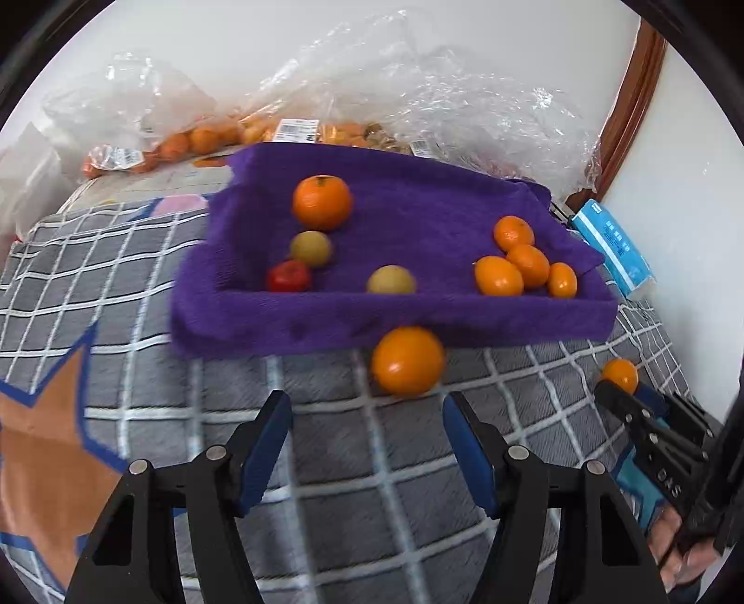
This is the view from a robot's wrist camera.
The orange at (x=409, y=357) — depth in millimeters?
124 mm.

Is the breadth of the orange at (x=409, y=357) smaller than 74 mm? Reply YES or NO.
YES.

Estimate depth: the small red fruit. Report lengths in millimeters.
143 mm.

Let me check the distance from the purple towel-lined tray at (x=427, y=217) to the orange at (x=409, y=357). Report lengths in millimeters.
168 mm.

